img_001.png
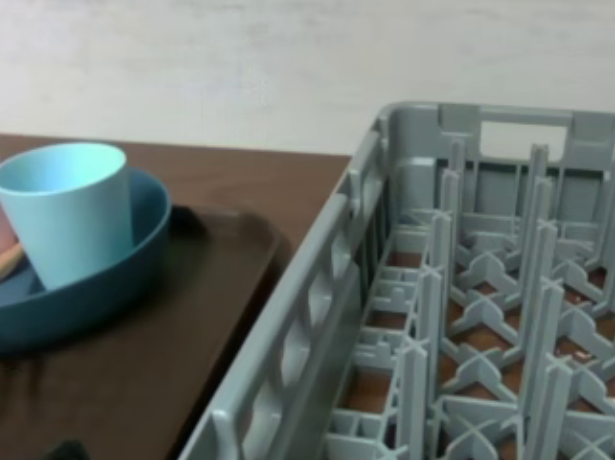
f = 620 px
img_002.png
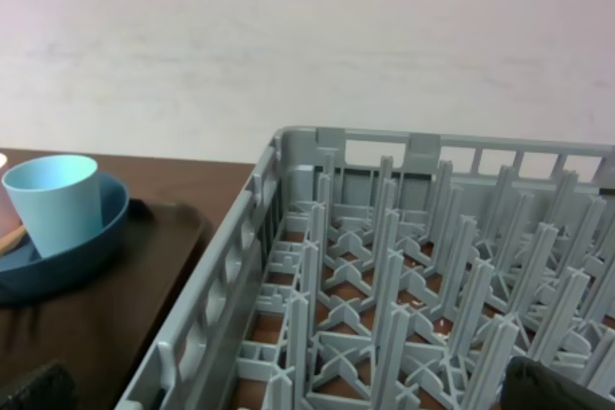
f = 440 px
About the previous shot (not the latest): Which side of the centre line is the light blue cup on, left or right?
left
